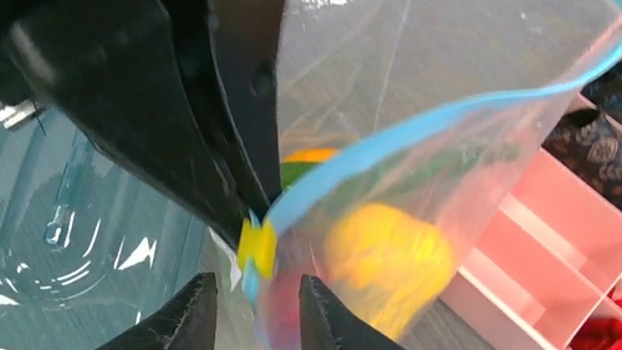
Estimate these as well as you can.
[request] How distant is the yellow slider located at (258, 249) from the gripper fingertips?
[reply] approx. 0.019 m
